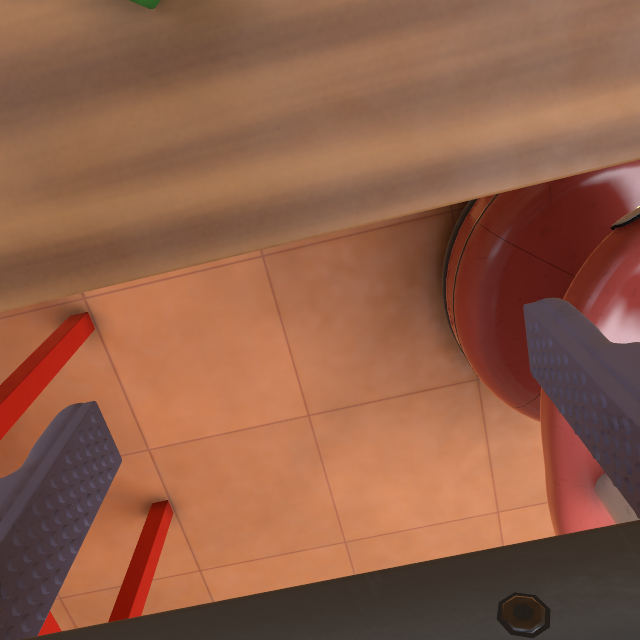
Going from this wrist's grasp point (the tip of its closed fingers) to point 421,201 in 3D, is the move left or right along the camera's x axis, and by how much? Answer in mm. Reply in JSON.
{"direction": "right", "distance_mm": 38}

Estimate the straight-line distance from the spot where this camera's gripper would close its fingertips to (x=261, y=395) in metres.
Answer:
0.946

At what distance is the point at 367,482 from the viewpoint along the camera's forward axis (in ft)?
3.820

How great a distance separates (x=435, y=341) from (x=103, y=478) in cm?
93.8

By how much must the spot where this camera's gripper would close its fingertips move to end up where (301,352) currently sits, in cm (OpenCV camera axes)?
(-3.1, 4.1, 89.9)

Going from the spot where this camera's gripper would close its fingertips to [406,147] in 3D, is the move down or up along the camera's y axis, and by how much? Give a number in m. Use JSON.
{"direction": "up", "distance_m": 0.076}

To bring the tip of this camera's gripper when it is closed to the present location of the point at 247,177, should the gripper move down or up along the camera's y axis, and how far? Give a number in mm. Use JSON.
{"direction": "up", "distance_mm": 67}

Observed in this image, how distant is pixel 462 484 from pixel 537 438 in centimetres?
17.3

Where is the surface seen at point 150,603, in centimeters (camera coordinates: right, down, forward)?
(-37.3, 62.3, 128.1)

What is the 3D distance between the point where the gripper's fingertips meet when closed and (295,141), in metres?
0.092

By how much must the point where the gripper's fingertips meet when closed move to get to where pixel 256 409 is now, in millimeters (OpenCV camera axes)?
(-117, 151, 944)

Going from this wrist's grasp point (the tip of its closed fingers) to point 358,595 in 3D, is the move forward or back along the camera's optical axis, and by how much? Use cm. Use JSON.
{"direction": "back", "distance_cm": 9.2}

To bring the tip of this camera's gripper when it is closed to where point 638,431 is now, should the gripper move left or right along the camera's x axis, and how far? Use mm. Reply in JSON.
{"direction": "right", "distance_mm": 53}

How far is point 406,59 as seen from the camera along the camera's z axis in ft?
0.623

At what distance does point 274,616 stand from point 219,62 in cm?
17.5

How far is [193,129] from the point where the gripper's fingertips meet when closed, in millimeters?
102

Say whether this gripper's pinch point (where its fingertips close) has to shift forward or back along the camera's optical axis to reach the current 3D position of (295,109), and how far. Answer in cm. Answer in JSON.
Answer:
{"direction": "forward", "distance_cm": 4.3}

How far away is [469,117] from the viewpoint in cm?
19.7

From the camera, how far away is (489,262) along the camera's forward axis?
823 mm

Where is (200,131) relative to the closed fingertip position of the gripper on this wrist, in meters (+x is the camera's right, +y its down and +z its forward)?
(-0.039, -0.081, 0.046)
